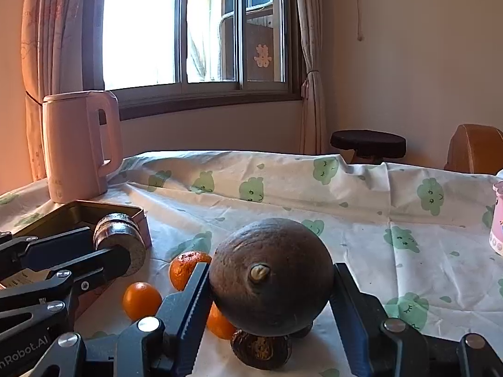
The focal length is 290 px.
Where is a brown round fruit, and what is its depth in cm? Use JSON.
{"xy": [272, 272], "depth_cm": 9.1}
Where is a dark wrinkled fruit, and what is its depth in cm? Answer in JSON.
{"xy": [256, 351], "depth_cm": 17.0}
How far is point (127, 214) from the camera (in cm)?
34.1
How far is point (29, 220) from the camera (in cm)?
38.4
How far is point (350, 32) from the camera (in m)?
2.228
